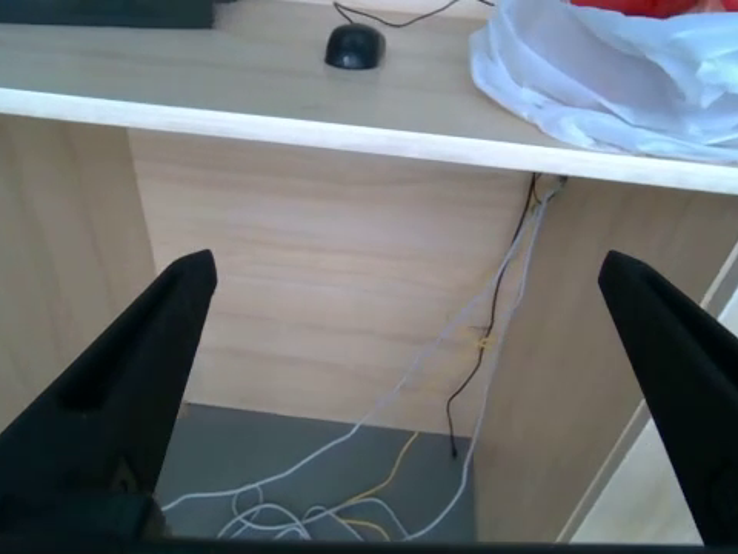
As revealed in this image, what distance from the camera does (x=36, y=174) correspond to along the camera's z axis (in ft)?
2.259

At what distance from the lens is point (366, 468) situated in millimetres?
1168

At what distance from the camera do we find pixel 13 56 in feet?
1.327

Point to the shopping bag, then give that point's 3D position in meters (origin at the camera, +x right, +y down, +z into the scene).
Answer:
[668, 70], at (0.166, -0.115, 0.274)

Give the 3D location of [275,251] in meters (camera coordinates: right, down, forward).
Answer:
(-0.189, -0.049, 0.999)

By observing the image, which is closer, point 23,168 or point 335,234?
point 23,168

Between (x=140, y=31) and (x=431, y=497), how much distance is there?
1.049 m

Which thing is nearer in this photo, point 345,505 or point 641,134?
point 641,134

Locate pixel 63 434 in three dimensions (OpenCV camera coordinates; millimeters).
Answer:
(-45, 23, 72)

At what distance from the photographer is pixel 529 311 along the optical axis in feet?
2.876

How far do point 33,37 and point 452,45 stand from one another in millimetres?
425

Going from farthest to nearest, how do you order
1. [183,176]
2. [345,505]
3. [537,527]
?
1. [345,505]
2. [183,176]
3. [537,527]

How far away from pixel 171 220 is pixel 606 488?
0.857 meters

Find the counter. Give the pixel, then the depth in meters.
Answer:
[191,116], 0.315 meters

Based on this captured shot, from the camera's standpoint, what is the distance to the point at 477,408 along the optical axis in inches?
46.04

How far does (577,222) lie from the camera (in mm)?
710

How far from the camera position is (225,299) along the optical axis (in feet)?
3.568

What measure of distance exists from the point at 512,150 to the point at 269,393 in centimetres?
108.1

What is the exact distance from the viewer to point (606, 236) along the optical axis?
61.8cm
